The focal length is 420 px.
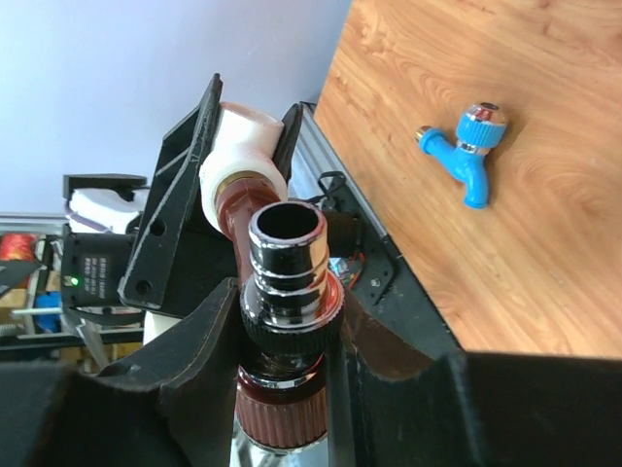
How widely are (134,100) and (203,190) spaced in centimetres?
56.5

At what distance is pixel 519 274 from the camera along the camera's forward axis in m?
0.357

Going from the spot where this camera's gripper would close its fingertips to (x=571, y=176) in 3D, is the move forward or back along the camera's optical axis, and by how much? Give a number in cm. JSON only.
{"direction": "forward", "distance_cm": 17.0}

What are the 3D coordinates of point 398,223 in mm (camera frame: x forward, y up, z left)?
(503, 12, -103)

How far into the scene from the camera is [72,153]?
0.681 m

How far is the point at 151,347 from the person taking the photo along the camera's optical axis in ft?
0.255

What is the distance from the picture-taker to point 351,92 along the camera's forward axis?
60.2 cm

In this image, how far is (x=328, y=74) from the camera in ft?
2.178

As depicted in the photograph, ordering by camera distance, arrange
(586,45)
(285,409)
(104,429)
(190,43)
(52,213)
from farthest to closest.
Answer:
(52,213)
(190,43)
(586,45)
(285,409)
(104,429)

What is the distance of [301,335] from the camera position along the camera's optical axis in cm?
10.1

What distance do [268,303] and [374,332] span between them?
0.027 metres

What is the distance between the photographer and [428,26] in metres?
0.461

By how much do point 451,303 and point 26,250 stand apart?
753mm

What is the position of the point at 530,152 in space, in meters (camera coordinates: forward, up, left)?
(0.350, 0.066, -0.178)

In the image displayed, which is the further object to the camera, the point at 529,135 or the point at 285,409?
the point at 529,135

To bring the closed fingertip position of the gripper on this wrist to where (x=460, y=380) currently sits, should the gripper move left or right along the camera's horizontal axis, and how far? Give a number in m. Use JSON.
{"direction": "right", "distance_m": 0.028}

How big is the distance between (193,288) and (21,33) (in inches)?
21.71

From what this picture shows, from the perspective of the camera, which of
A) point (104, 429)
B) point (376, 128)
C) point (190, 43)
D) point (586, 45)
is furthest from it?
point (190, 43)

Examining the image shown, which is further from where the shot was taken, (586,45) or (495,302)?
(495,302)

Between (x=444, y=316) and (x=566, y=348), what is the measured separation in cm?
12.4

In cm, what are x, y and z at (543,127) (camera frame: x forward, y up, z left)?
(33.9, 8.3, -18.3)

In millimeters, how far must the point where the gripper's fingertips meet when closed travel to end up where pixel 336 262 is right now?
451

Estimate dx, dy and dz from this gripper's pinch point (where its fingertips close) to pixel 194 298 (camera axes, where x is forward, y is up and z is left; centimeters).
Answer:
(8.2, -1.9, 4.9)

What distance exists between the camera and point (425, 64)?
1.524 feet

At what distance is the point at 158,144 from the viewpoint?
72.2 cm

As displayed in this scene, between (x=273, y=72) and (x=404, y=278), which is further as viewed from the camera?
(x=273, y=72)

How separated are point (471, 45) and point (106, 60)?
50.8 centimetres
